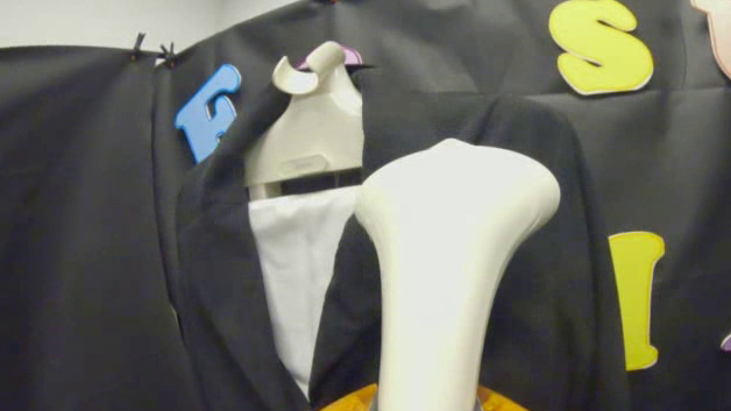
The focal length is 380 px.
[request] If I drew a straight line from the steamer at pixel (442, 326) to the pale dummy at pixel (309, 134), how long would it be (inches)? Answer in a sentence.
[reply] That's roughly 9.4 in.
[request] How far is the surface at (681, 89) from where the picture was taken (inches)? Answer in a sentence.
[reply] The surface at (681, 89) sits about 18.7 in away.
[request] Estimate how far from the lens the steamer at pixel (442, 326) is. [inches] Answer in a sentence.
[reply] It's about 4.5 in away.
